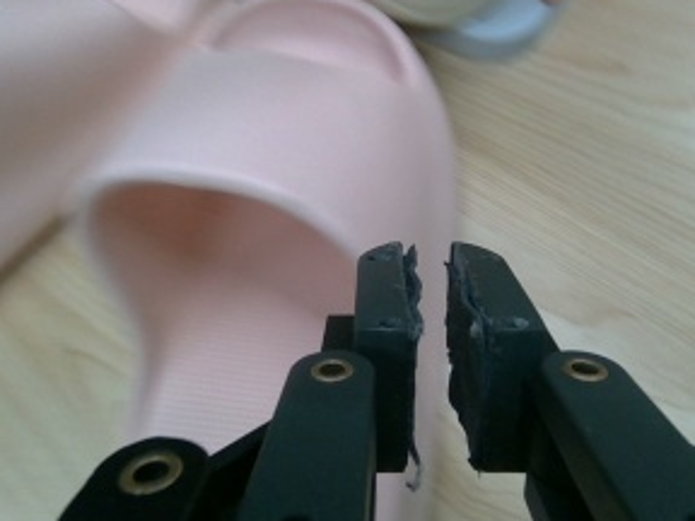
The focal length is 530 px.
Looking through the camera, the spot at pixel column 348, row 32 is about 20.7 centimetres away.
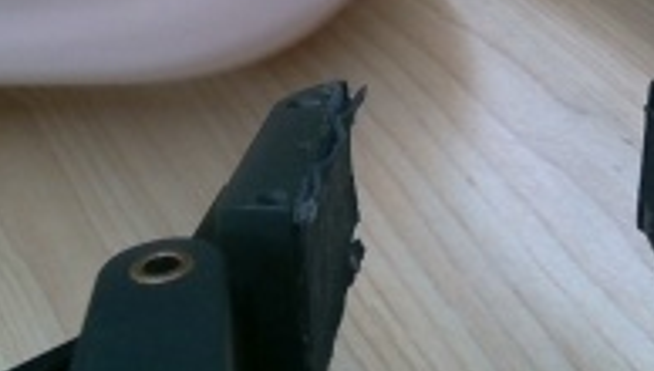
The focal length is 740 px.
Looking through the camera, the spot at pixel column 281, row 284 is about 7.6 centimetres away.
